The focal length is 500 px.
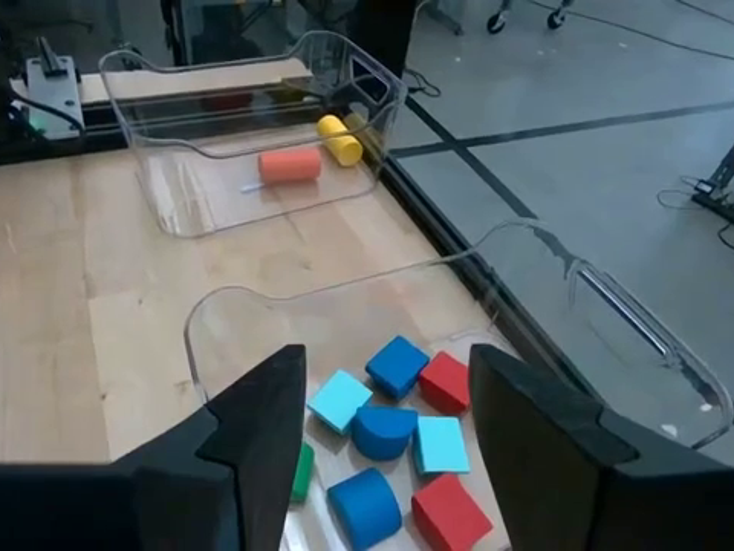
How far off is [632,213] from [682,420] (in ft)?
6.930

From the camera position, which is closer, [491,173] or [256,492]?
[256,492]

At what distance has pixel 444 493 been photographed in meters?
0.286

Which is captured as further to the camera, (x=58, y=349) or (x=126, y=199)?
(x=126, y=199)

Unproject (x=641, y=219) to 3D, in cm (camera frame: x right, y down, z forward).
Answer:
(113.5, -23.1, 211.2)

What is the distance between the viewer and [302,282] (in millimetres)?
421

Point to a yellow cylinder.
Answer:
[338, 144]

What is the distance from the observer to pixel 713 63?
357.1cm

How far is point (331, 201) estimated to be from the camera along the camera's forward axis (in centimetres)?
50.4

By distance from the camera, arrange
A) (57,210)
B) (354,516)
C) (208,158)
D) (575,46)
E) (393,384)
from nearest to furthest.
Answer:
(354,516), (393,384), (208,158), (57,210), (575,46)

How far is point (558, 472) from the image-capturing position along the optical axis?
0.072m

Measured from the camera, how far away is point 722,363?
1.600 m

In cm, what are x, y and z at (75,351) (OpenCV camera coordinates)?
(-20.9, 5.4, 34.3)

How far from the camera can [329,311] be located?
0.403 metres

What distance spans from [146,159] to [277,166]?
11.9cm

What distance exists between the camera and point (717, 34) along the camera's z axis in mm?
3835

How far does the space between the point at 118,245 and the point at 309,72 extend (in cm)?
36.4

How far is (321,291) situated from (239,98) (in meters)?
0.318
